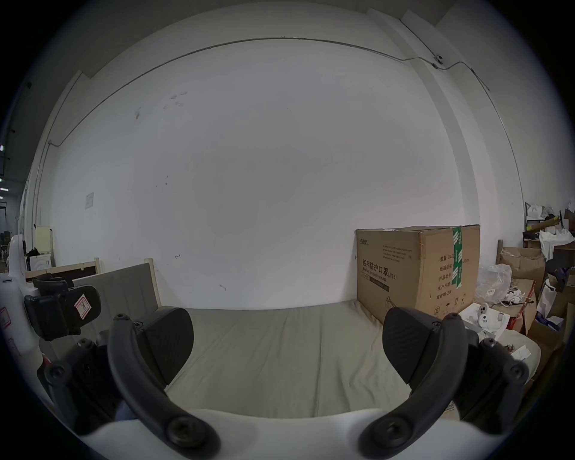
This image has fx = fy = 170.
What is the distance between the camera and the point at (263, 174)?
41.5 inches
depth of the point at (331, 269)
42.2 inches
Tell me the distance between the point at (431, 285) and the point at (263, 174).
42.5 inches
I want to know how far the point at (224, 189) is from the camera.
41.3 inches
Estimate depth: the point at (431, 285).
19.2 inches
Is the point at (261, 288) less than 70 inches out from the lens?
Yes
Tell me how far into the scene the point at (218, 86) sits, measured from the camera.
41.1 inches
